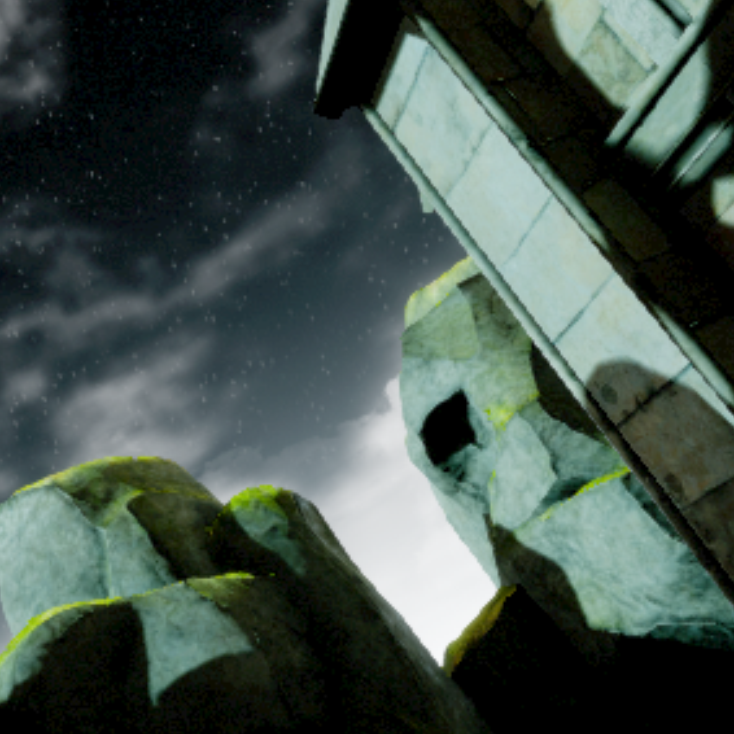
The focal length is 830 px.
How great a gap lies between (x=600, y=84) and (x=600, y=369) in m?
1.51

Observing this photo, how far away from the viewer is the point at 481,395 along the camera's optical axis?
29.6ft

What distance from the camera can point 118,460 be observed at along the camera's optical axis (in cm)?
868

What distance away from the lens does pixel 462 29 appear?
485 centimetres

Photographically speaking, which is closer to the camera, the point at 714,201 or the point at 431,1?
the point at 714,201

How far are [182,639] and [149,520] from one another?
162cm

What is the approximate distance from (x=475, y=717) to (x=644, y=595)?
78.0 inches

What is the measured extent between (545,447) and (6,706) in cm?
530

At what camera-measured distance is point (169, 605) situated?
6.56 meters

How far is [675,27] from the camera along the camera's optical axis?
422cm

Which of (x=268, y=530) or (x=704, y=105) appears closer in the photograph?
(x=704, y=105)

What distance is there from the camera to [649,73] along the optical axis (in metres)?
4.46

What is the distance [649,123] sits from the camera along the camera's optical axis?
4322mm

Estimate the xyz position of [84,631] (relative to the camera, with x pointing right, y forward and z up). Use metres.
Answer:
(-2.32, 6.44, -2.18)

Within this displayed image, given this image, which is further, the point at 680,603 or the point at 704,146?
the point at 680,603

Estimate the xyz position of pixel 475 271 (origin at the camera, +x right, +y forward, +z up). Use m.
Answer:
(1.34, 10.89, 1.17)

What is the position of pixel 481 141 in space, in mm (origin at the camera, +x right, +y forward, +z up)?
(605, 4780, 1215)

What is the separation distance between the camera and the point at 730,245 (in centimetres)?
437

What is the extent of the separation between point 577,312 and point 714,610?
3.80 m

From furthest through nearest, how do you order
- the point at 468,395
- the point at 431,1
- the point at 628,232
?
the point at 468,395
the point at 431,1
the point at 628,232

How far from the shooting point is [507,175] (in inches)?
185

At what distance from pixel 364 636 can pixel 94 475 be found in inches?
127

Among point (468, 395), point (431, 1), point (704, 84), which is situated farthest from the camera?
point (468, 395)
